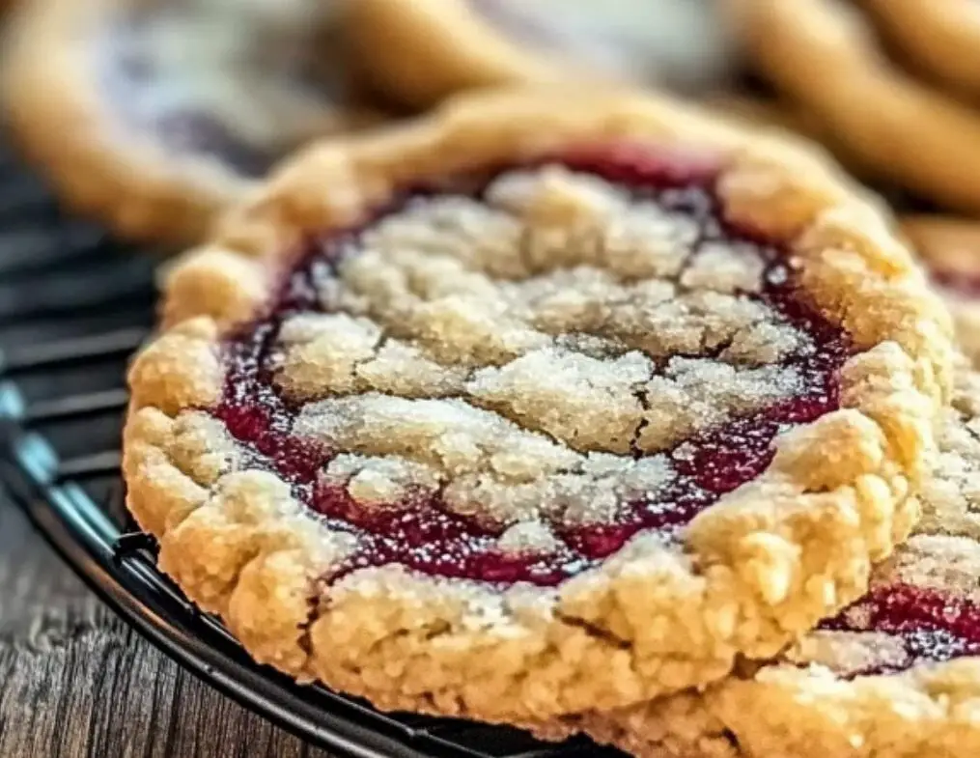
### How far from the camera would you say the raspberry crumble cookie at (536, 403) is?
around 0.221 m

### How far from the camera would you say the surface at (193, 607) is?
around 0.218 m

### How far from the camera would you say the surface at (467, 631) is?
around 0.201 m

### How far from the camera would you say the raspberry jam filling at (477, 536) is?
around 0.211 m

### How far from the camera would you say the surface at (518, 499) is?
around 0.212 m

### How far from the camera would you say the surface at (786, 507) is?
around 0.204 m

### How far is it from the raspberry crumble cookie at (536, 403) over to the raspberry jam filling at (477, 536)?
around 0.018 m

